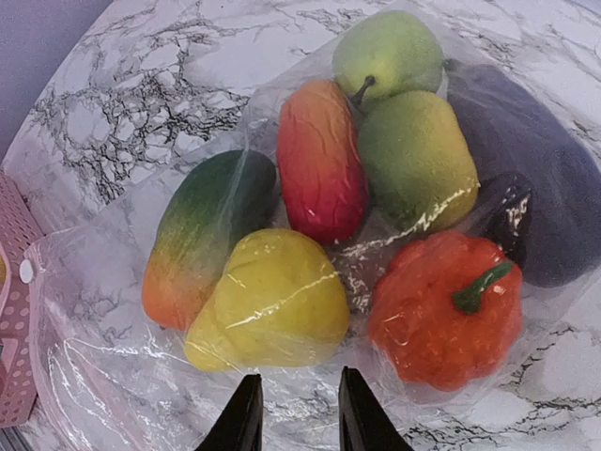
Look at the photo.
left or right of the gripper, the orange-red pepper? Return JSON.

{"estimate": "right"}

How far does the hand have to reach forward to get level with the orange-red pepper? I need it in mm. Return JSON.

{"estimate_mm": 33}

